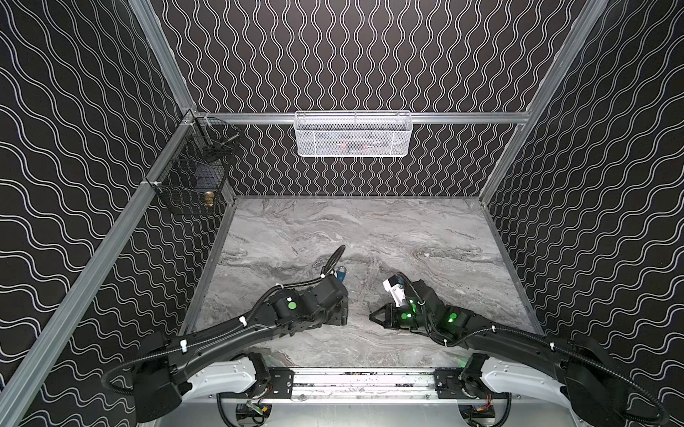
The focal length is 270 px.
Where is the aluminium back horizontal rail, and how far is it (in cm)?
(519, 116), 93.6 cm
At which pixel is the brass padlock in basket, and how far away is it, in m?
(209, 195), 0.823 m
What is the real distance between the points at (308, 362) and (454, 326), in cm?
45.0
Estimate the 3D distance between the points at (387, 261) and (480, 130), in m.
0.610
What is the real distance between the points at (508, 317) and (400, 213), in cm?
54.7
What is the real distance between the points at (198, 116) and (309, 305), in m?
0.783
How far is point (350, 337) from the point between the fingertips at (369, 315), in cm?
12.0
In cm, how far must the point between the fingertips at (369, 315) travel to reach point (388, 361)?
15.5
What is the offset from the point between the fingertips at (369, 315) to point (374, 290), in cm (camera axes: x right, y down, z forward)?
3.3, -3.7, 15.1
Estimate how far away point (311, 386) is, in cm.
76.7
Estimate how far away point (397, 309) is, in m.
0.718
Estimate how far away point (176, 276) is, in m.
0.868
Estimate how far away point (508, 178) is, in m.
1.092
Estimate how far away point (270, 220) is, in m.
1.135
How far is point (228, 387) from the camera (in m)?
0.587
